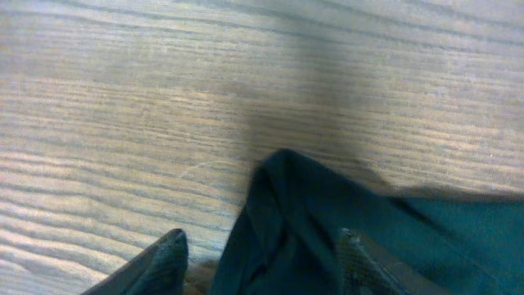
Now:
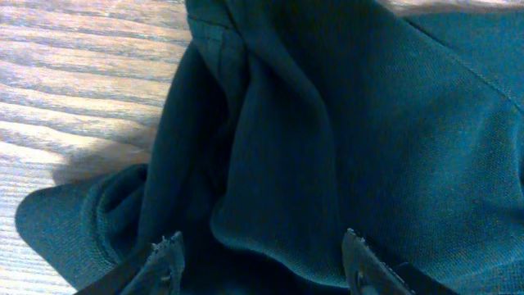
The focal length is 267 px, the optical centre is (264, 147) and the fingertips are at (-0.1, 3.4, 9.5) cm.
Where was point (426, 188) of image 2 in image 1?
out of view
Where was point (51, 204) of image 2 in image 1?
out of view
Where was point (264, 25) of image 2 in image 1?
[300, 207]
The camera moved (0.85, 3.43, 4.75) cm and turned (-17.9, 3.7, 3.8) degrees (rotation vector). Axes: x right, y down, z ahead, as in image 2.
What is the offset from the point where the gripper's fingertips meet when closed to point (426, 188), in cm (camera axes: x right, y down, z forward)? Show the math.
Same point in image 1: out of view, so can't triangulate
Depth ≈ 12.9 cm
Right of the camera = (x − centre x) × depth ÷ focal length = (426 − 264) × 12.9 ÷ 267 = 7.8 cm
Down from the camera = (y − centre y) × depth ÷ focal length = (188 − 147) × 12.9 ÷ 267 = 2.0 cm
From the fingertips = (right, down, depth) − fingertips = (7.8, 2.0, 12.9) − (-0.1, 3.4, 9.5) = (7.9, -1.4, 3.4) cm
Would the fingertips close on that exact spot? no
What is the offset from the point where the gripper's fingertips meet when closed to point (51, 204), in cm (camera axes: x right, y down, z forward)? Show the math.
Same point in image 1: out of view, so can't triangulate
Depth ≈ 11.5 cm
Right of the camera = (x − centre x) × depth ÷ focal length = (51 − 264) × 11.5 ÷ 267 = -9.2 cm
Down from the camera = (y − centre y) × depth ÷ focal length = (204 − 147) × 11.5 ÷ 267 = 2.5 cm
From the fingertips = (right, down, depth) − fingertips = (-9.2, 2.5, 11.5) − (-0.1, 3.4, 9.5) = (-9.1, -0.9, 2.0) cm
Would the fingertips close on that exact spot? no
